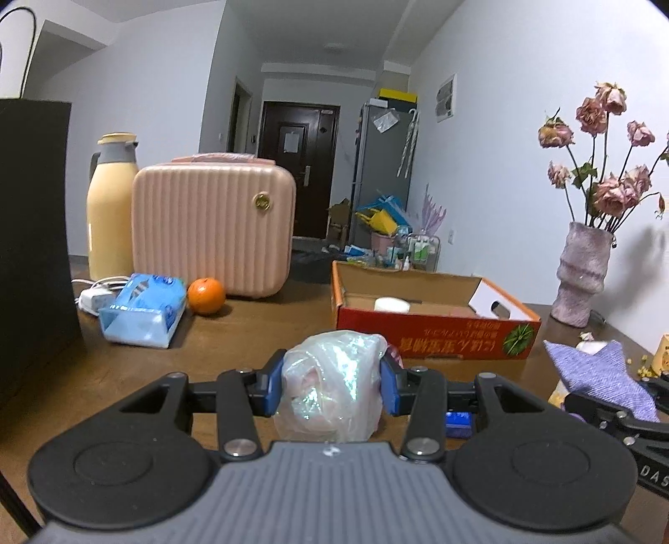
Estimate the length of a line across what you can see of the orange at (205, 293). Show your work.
Real span ≈ 6.2 cm
Edge pixels: (204, 277), (208, 316)
Apparent span = √((208 - 204)² + (316 - 277)²) = 39 px
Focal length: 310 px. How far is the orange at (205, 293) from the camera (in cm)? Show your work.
Depth = focal length · real span / apparent span = 310 · 6.2 / 39 = 49.3 cm
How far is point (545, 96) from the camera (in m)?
0.901
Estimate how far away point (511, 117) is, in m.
1.201
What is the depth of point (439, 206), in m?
2.204
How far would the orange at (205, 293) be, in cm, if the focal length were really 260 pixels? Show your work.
Depth = focal length · real span / apparent span = 260 · 6.2 / 39 = 41.3 cm
